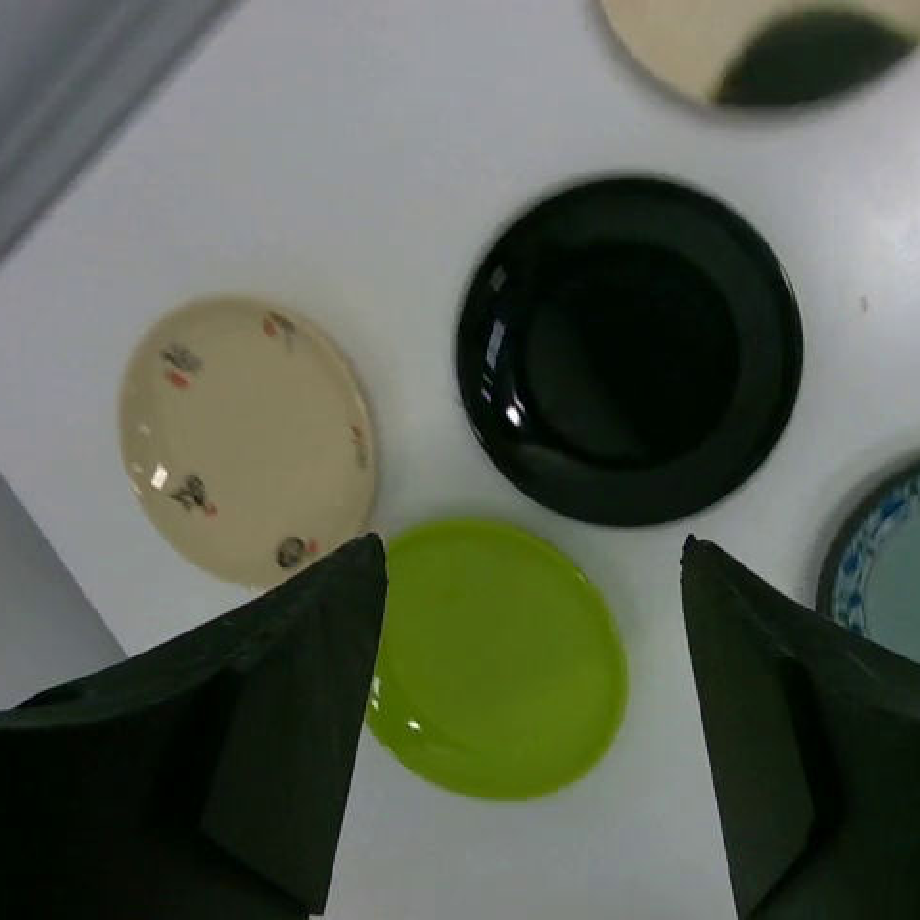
With the lime green plate seen at <501, 669> as the fixed target, is the cream plate seen at <244, 420> moved down or up in the image?
Answer: down
is a 2.7 inches opening between the fingers too small for the black plate seen at <627, 349>? Return a boolean.
Answer: true
In terms of the image's left and right, which way does the black plate seen at <627, 349> go to reach the cream plate seen at <244, 420>?
Answer: left
As the image shows it, is the lime green plate seen at <501, 669> left or right of the cream plate seen at <244, 420>?
Answer: right
To place the black plate seen at <627, 349> at the lime green plate seen at <501, 669>, would a person move it down or up in the picture?
Answer: down
